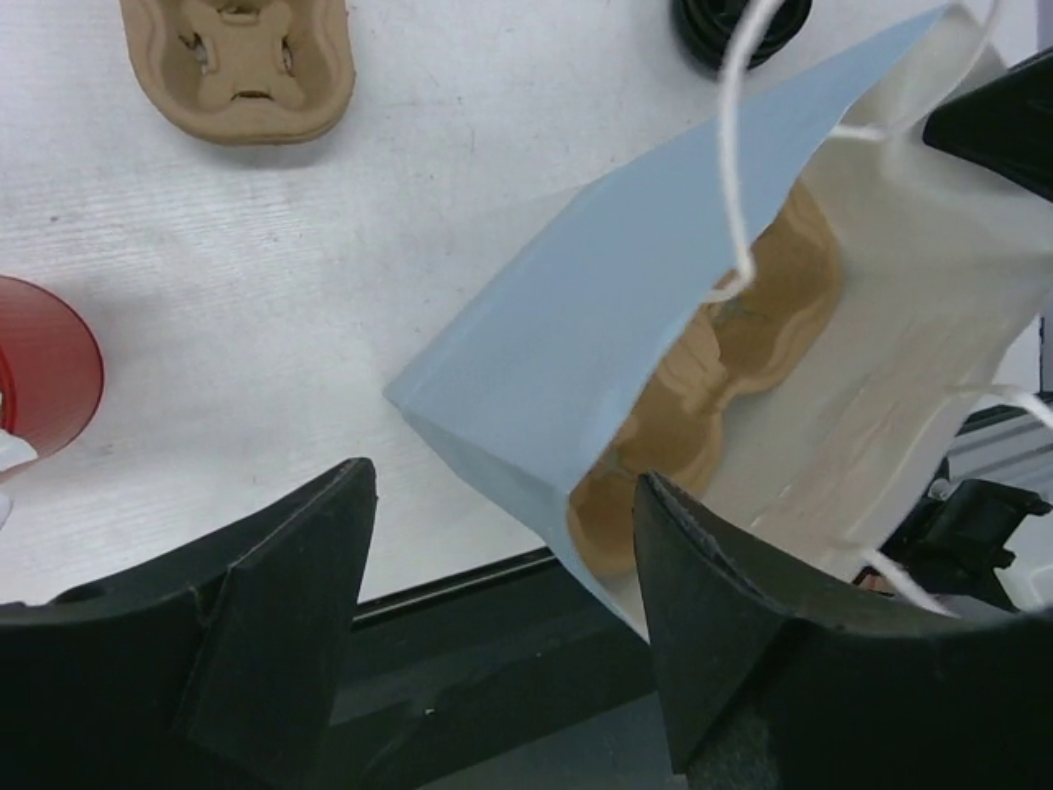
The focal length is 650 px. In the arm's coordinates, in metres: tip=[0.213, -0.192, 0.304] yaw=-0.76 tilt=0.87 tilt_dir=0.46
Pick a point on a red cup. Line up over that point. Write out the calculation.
Red cup: at (50, 349)
Where the gripper would land: (351, 390)
Error right in the picture ≈ -0.144 m
Error up in the picture ≈ 0.026 m
Picture right, in the arm's axes = (cos(yaw), sin(yaw)) = (cos(-0.76), sin(-0.76)) = (0.725, -0.689)
Picture up, in the arm's axes = (-sin(yaw), cos(yaw)) = (0.689, 0.725)
Move = error right · picture right + error up · picture up = -0.144 · (0.725, -0.689) + 0.026 · (0.689, 0.725) = (-0.086, 0.118) m
Goal = tip + move = (0.213, -0.192) + (-0.086, 0.118) = (0.127, -0.074) m
Distance to move = √((-0.086)² + 0.118²) = 0.146 m
Lined up already (within 0.02 m)? 0.146 ≥ 0.02, so no
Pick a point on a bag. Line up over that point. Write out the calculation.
Bag: at (807, 402)
Where the gripper would land: (351, 390)
Error right in the picture ≈ 0.191 m
Error up in the picture ≈ 0.005 m
Picture right, in the arm's axes = (cos(yaw), sin(yaw)) = (cos(-0.76), sin(-0.76)) = (0.725, -0.689)
Picture up, in the arm's axes = (-sin(yaw), cos(yaw)) = (0.689, 0.725)
Move = error right · picture right + error up · picture up = 0.191 · (0.725, -0.689) + 0.005 · (0.689, 0.725) = (0.142, -0.128) m
Goal = tip + move = (0.213, -0.192) + (0.142, -0.128) = (0.355, -0.320) m
Distance to move = √(0.142² + (-0.128)²) = 0.191 m
Lined up already (within 0.02 m)? 0.191 ≥ 0.02, so no
